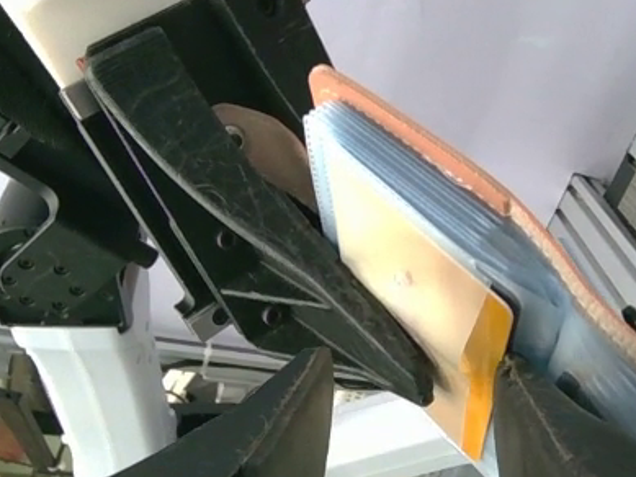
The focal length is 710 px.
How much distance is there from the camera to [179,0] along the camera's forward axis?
21.1 centimetres

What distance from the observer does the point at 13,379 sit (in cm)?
72.8

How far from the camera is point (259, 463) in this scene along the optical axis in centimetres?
8.5

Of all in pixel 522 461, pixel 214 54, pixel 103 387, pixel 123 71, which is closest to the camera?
pixel 522 461

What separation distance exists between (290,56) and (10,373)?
644 mm

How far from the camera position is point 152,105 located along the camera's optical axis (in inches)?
7.50

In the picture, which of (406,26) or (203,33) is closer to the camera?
(203,33)

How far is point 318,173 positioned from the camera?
0.540 feet

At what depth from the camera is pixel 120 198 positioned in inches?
12.67

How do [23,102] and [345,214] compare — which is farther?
[23,102]

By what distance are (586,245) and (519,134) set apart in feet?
0.426

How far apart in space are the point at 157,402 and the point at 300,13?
282 millimetres

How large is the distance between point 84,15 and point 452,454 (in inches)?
13.83

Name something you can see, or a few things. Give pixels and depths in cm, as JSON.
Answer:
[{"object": "orange credit card", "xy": [419, 286], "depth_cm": 15.4}, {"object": "card holder", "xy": [587, 303], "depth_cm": 11.9}]

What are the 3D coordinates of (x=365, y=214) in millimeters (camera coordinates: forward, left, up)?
(155, -11, 5)

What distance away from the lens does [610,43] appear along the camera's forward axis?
2.123ft

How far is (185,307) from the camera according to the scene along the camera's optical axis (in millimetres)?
239

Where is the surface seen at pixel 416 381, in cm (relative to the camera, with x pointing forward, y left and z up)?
(17.2, -2.5, -3.6)
